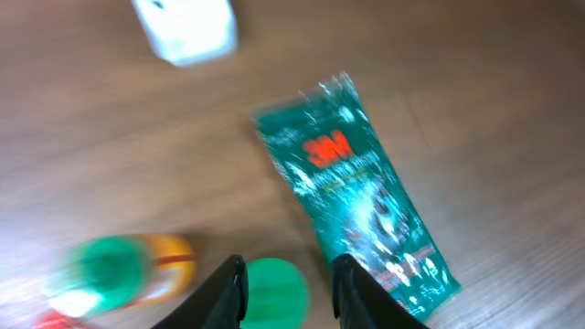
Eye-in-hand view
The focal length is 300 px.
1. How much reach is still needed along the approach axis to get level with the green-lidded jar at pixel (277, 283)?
9.8 centimeters
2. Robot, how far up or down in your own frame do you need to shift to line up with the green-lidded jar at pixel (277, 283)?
down by 11.5 centimeters
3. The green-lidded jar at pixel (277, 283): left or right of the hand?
left
